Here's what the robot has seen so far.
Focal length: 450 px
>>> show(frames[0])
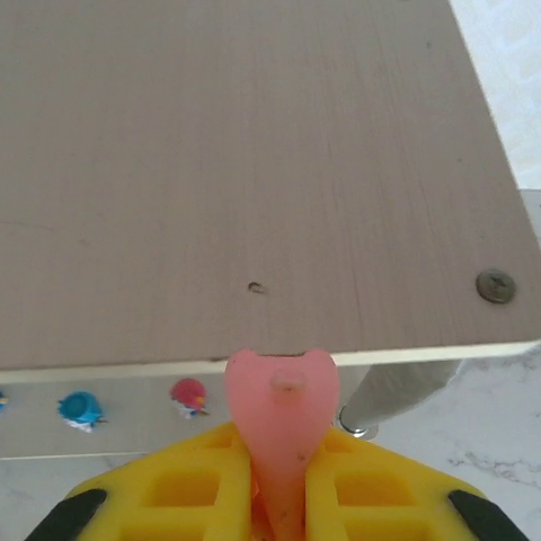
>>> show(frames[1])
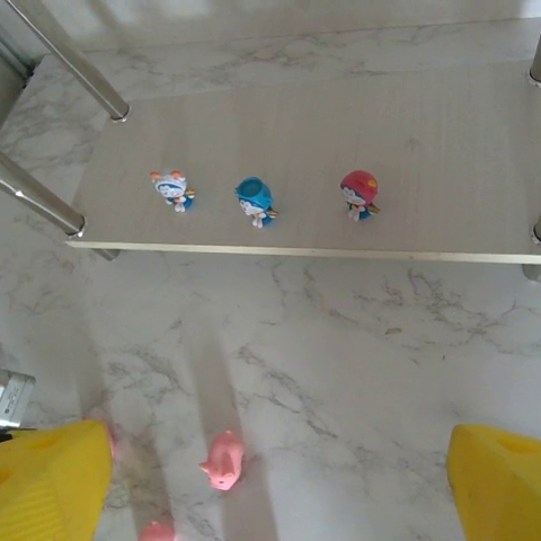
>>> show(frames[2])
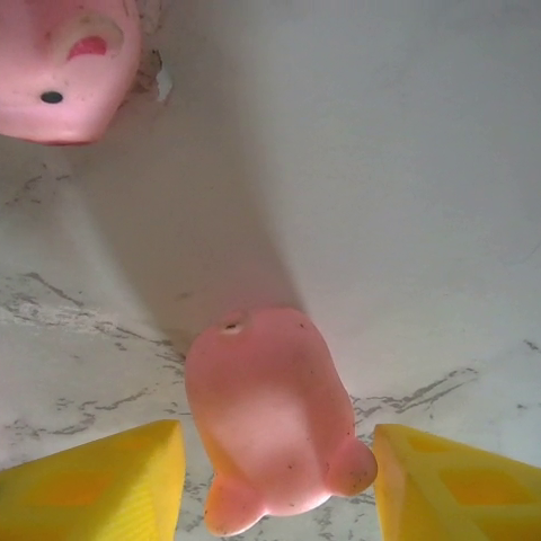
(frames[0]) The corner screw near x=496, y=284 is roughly 1.3cm across.
